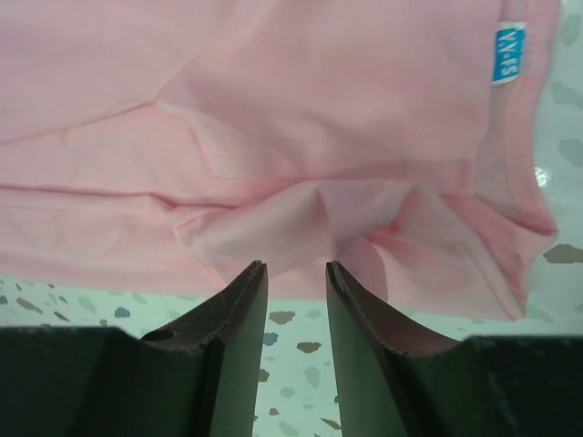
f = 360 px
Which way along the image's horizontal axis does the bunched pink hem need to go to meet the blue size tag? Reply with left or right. Right
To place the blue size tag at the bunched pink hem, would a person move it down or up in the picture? Down
